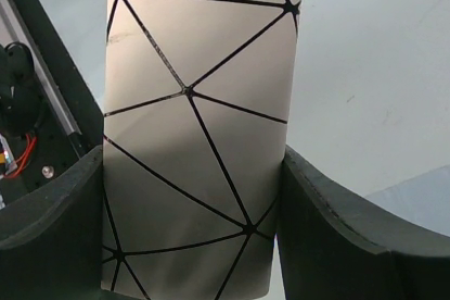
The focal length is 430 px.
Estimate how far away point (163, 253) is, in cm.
12.4
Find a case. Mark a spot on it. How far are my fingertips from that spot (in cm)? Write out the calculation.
Where the fingertips would meet: at (192, 151), depth ≈ 14.9 cm
Case: at (202, 78), depth ≈ 11.8 cm
Ahead = object depth - fingertip depth = 11.8 - 14.9 = -3.1 cm
Right of the fingertips ≈ 0.3 cm
Down from the fingertips ≈ -2.4 cm
Total distance = √(ahead² + right² + down²) = √((-3.1)² + 0.3² + (-2.4)²) = 3.9 cm
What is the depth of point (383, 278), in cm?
5.7
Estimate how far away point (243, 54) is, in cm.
11.9
